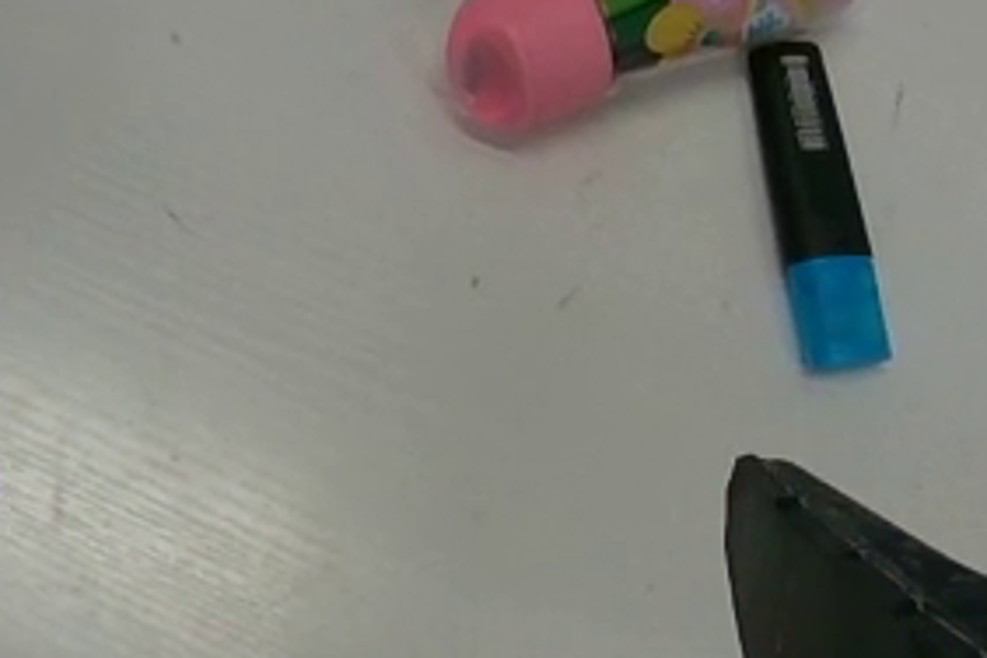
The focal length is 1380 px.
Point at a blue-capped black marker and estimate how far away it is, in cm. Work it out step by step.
Pixel: (796, 110)
Opposite edges: (784, 44), (849, 370)
Apparent size = sqrt((849 - 784)^2 + (370 - 44)^2) = 332 px
Real size ≈ 10.4 cm
Distance from the camera = focal length * real size / apparent size = 1380 * 10.4 / 332 = 43.2 cm
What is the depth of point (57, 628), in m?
0.363
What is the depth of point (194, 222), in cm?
39.6
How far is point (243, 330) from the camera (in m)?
0.391
